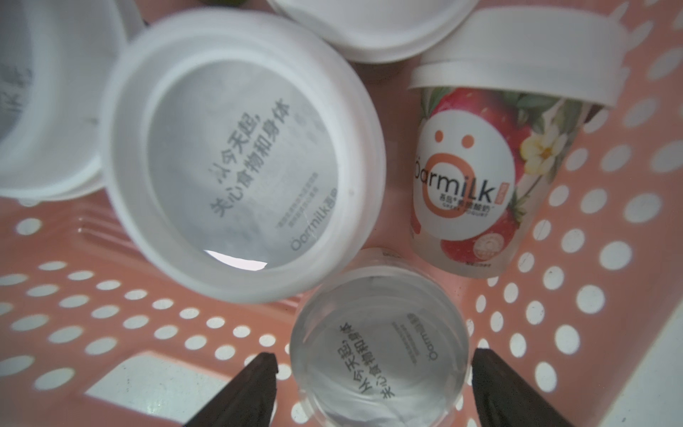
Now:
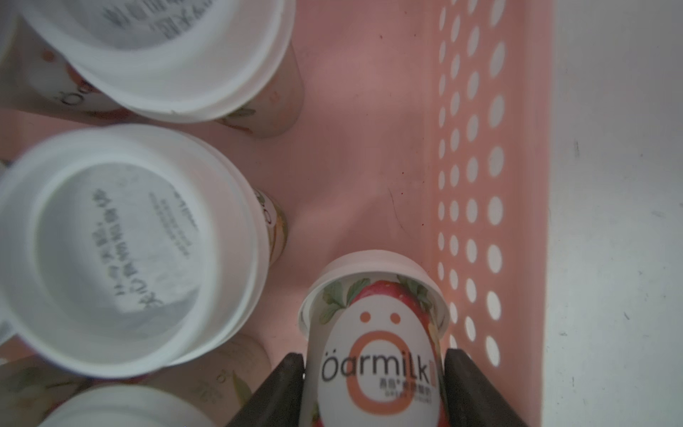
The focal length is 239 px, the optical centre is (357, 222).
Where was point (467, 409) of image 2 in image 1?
on the gripper
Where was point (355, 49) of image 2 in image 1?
out of view
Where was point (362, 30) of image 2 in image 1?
out of view
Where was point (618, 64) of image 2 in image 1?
out of view
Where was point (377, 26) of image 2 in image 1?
out of view
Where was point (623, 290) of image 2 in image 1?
out of view
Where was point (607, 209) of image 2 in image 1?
out of view
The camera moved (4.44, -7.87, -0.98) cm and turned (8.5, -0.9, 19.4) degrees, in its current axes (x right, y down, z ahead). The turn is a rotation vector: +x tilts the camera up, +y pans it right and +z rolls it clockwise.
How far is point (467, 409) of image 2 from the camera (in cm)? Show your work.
Same point in image 1: it moves with the camera, so can't triangulate
Depth ≈ 6.9 cm
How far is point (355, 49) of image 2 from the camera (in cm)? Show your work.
Same point in image 1: out of view, so can't triangulate
Depth ≈ 14.4 cm
